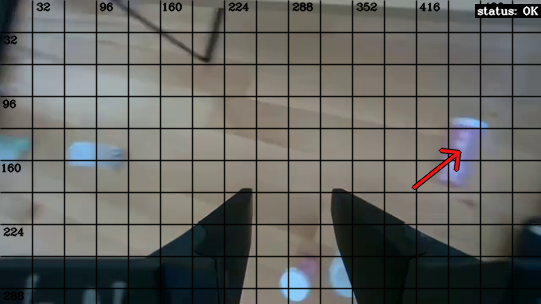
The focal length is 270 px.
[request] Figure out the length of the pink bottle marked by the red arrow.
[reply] ~2.7 inches
